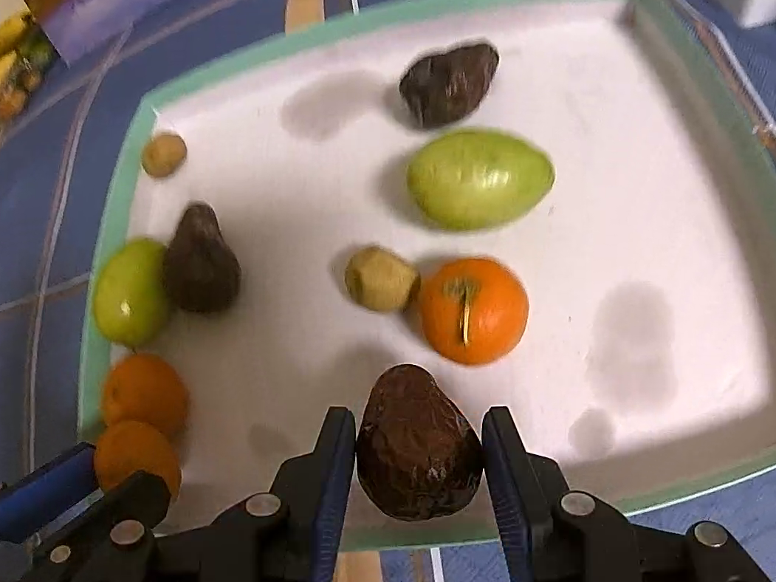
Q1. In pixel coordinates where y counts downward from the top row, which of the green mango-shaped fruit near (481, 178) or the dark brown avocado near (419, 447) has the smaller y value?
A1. the green mango-shaped fruit

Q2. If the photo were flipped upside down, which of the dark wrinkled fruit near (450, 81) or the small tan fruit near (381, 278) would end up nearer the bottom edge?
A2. the dark wrinkled fruit

